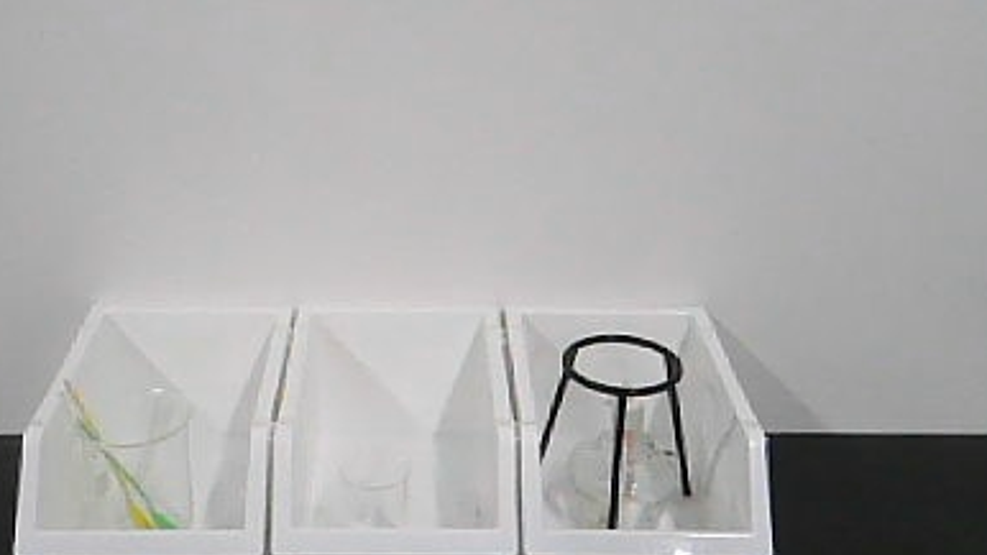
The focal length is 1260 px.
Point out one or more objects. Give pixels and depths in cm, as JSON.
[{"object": "black wire tripod stand", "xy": [663, 387], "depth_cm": 97.2}, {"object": "small clear glass beaker", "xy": [377, 479], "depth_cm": 93.2}, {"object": "clear glass flask", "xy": [648, 451], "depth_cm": 87.7}]
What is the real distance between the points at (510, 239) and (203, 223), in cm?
23.0
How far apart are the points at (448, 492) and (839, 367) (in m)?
0.328
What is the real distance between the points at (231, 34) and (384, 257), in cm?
19.9
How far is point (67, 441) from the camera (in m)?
0.833
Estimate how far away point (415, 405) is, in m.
0.987
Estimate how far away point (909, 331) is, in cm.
98.3
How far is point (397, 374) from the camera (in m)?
0.975
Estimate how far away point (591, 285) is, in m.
0.959
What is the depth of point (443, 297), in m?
0.966
